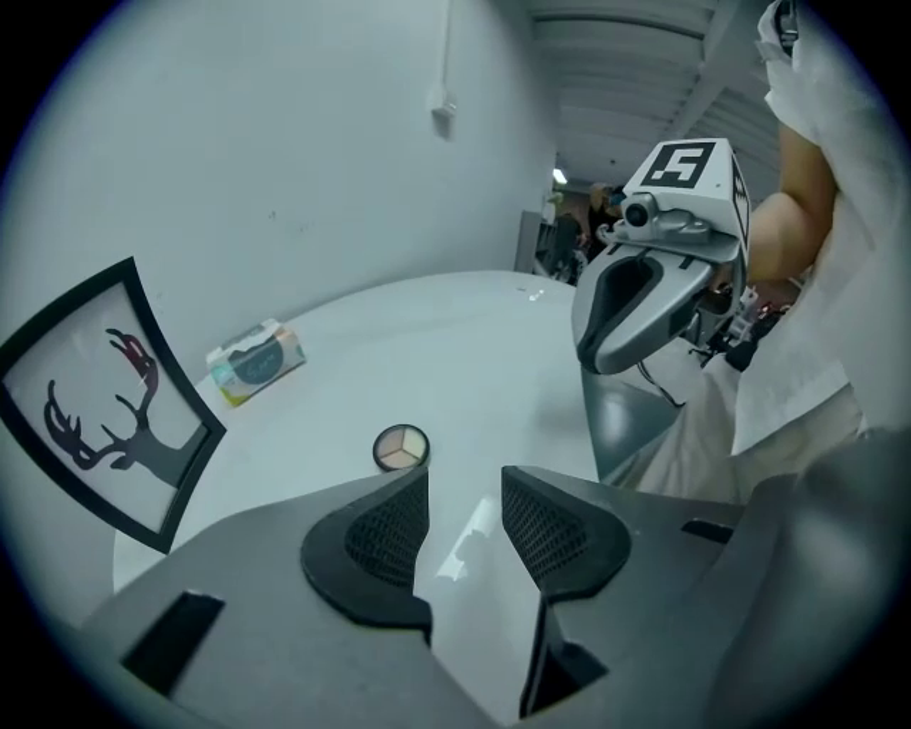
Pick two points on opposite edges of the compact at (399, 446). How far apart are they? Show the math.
Physical size ≈ 4.8 cm
Opposite edges: (373, 451), (428, 442)
Size in pixels = √((428 − 373)² + (451 − 442)²) = 56 px
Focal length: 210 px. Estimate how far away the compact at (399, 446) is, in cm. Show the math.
Distance = focal length × physical size ÷ size in pixels = 210 × 4.8 ÷ 56 = 18.0 cm
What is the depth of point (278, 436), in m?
0.18
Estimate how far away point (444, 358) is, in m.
0.31
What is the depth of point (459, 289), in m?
0.56
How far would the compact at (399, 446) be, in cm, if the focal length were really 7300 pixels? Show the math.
Distance = focal length × physical size ÷ size in pixels = 7300 × 4.8 ÷ 56 = 625.7 cm
